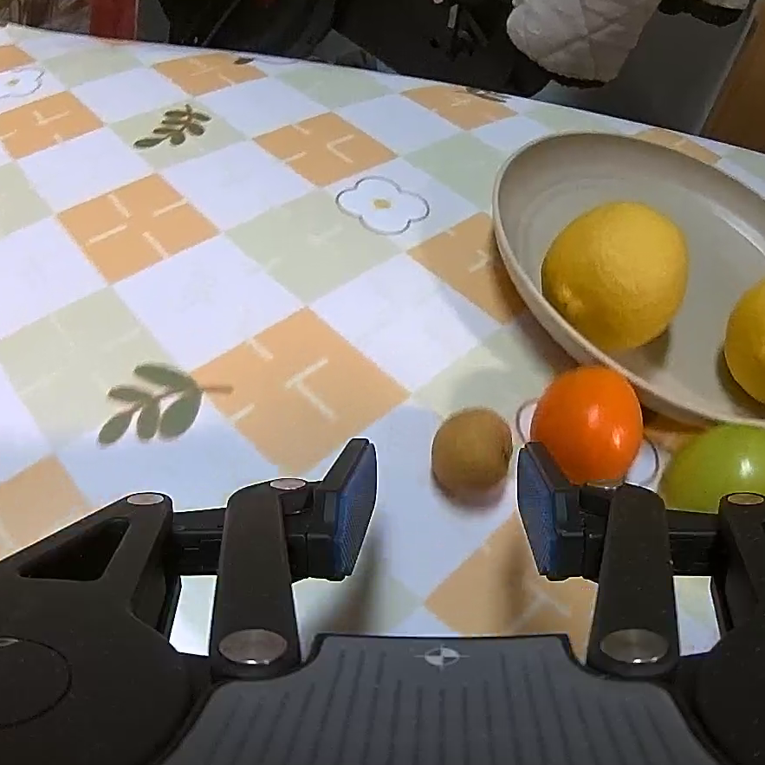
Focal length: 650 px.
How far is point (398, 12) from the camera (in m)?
1.027
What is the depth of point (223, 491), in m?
0.187
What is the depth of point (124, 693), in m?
0.049
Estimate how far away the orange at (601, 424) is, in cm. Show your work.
True size ~ 3.7 cm
Edge pixels: (531, 424), (642, 424)
Size in pixels = 642 - 531 = 111 px
Distance = focal length * true size / size in pixels = 650 * 3.7 / 111 = 21.7 cm
